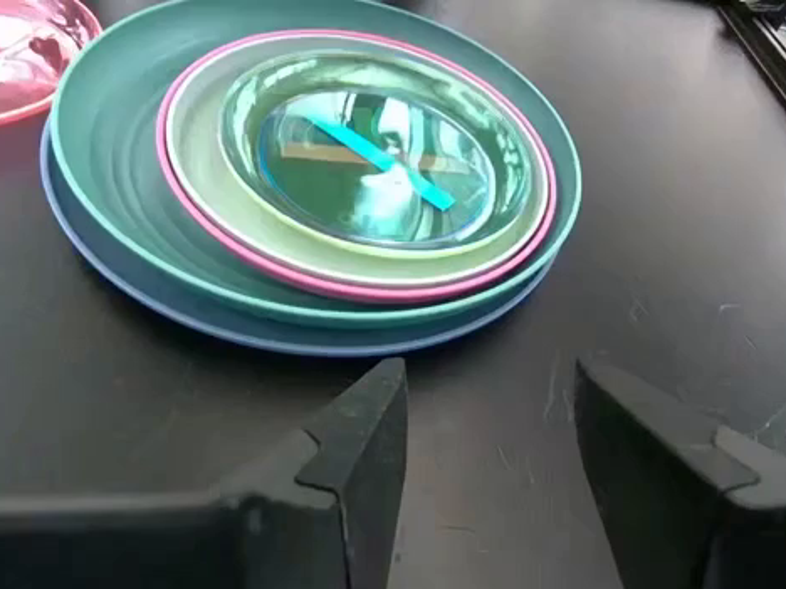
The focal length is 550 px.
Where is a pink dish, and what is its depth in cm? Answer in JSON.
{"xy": [340, 291], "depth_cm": 20.6}
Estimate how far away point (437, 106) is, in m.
0.295
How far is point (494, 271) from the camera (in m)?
0.224
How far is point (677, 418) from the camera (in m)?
0.078
